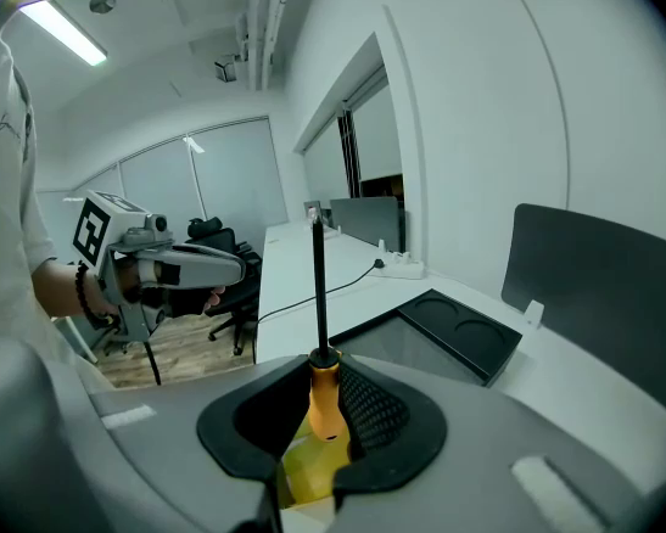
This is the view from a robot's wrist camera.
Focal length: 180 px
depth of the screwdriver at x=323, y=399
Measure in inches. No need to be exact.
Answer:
Looks like 4 inches.
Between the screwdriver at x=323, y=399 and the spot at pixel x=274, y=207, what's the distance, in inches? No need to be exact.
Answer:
I'd say 108 inches.
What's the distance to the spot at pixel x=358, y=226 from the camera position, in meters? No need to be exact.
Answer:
It's 1.05 meters away.
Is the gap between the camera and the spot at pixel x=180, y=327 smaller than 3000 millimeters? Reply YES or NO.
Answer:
YES
